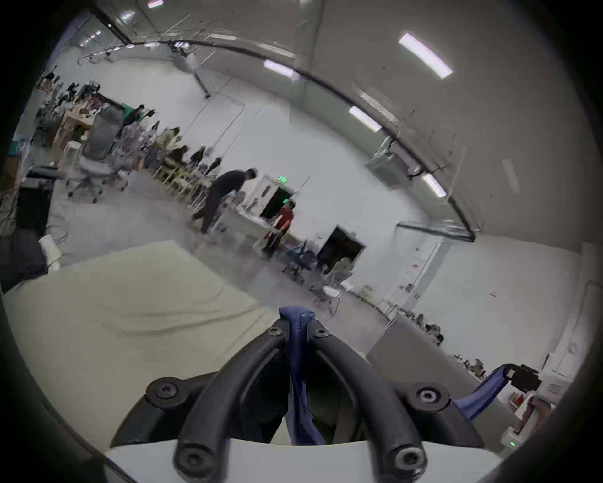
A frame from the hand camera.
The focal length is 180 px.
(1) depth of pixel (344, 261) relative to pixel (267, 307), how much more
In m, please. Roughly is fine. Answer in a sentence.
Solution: Behind pixel (267, 307), at a greater camera distance, sits pixel (344, 261), by 2.7 m.
